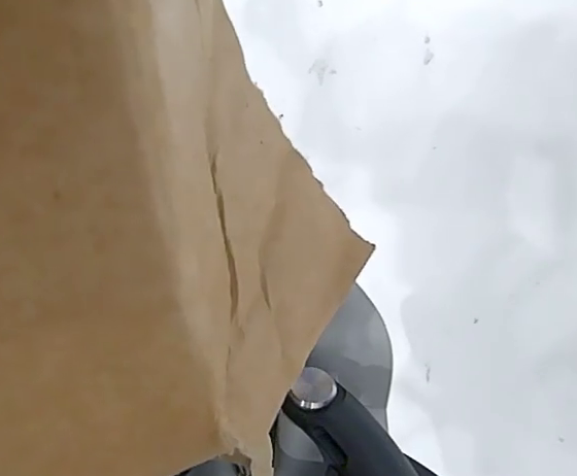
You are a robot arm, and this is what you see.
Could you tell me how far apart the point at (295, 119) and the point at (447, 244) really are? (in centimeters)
12.1 cm.

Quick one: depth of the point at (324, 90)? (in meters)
0.271 m.

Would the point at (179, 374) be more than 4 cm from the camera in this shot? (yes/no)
Yes.

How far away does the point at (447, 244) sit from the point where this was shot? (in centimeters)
21.0 cm.

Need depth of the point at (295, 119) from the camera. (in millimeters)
285 mm.

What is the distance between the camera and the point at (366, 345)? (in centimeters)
10.2 cm.

